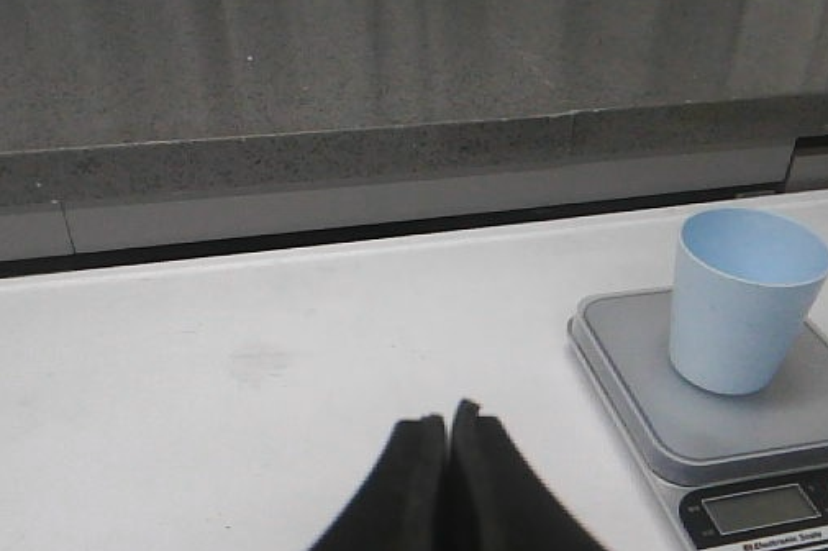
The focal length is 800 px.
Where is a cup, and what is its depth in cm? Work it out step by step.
Pixel: (737, 320)
Edges: (723, 392), (764, 212)
Size in the image = √((764 - 723)² + (392 - 212)²) = 185 px
True size ≈ 10.1 cm
Depth = focal length · true size / size in the image = 800 · 10.1 / 185 = 43.7 cm
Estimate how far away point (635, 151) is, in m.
0.644
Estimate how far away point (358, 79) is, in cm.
65.3
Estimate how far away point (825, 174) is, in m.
0.727
